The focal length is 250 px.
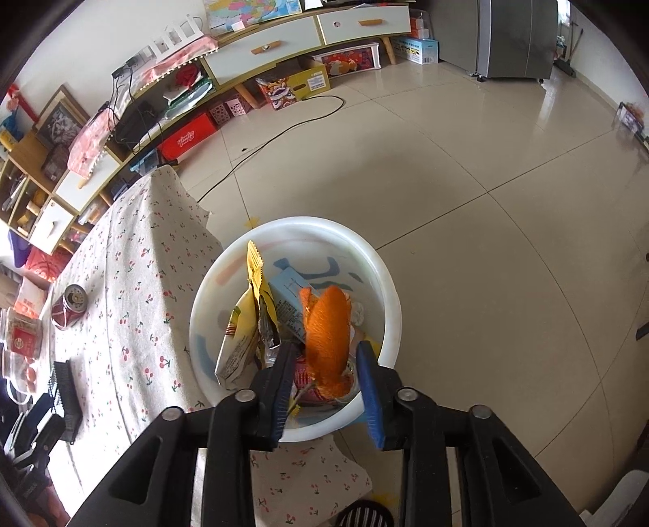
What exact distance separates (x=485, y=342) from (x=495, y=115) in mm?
872

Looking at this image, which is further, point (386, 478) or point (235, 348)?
point (386, 478)

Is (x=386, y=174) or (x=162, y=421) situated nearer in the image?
(x=162, y=421)

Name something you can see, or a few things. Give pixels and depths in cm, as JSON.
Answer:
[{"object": "orange peel", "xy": [327, 328], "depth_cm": 11.5}, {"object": "white bin", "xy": [381, 284], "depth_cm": 17.3}]

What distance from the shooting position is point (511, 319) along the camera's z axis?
1.360 feet

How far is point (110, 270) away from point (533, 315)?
0.772m

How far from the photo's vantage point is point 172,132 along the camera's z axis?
810 mm

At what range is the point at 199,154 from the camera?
87.3 centimetres

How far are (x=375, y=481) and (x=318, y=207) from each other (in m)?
0.633

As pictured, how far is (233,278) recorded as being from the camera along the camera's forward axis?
0.243 m

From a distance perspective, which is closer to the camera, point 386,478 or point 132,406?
point 132,406

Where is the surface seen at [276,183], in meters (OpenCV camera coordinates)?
(-0.147, -0.298, 0.678)

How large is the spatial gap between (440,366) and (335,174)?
1.781 ft

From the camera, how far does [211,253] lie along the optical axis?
428 mm

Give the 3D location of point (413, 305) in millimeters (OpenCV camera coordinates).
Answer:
(173, 41, 475)

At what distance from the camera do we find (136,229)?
0.280m

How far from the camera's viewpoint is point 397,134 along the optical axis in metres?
0.660

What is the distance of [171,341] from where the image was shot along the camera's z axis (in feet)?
0.646
